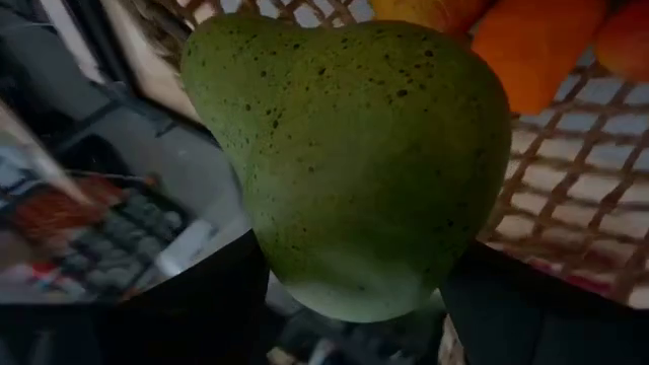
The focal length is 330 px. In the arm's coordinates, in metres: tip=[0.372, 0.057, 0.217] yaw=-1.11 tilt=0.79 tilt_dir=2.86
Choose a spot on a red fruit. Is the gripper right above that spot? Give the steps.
Red fruit: pixel (623, 37)
Going straight down, the gripper lands at: (491, 49)
Gap right in the image: about 0.055 m
Gap up in the image: about 0.015 m
Image right, in the arm's axes = (cos(yaw), sin(yaw)) = (cos(-1.11), sin(-1.11)) = (0.445, -0.896)
Image up, in the arm's axes = (-sin(yaw), cos(yaw)) = (0.896, 0.445)
Move = gap right * image right + gap up * image up = 0.055 * (0.445, -0.896) + 0.015 * (0.896, 0.445) = (0.038, -0.043) m
New position = tip + move = (0.372, 0.057) + (0.038, -0.043) = (0.410, 0.014) m
Distance to move = sqrt(0.038^2 + (-0.043)^2) = 0.057 m
Lined up (within 0.02 m)? 0.057 >= 0.02, so no
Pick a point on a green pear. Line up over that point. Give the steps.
Green pear: pixel (355, 112)
Going straight down, the gripper lands at: (491, 49)
Gap right in the image: about -0.004 m
Gap up in the image: about 0.053 m (measured in the arm's xy plane; from this camera angle, the point appears below the landing spot)
Image right, in the arm's axes = (cos(yaw), sin(yaw)) = (cos(-1.11), sin(-1.11)) = (0.445, -0.896)
Image up, in the arm's axes = (-sin(yaw), cos(yaw)) = (0.896, 0.445)
Move = gap right * image right + gap up * image up = -0.004 * (0.445, -0.896) + 0.053 * (0.896, 0.445) = (0.046, 0.027) m
New position = tip + move = (0.372, 0.057) + (0.046, 0.027) = (0.418, 0.084) m
Distance to move = sqrt(0.046^2 + 0.027^2) = 0.053 m
Lined up before the move (within 0.02 m)? 0.053 >= 0.02, so no
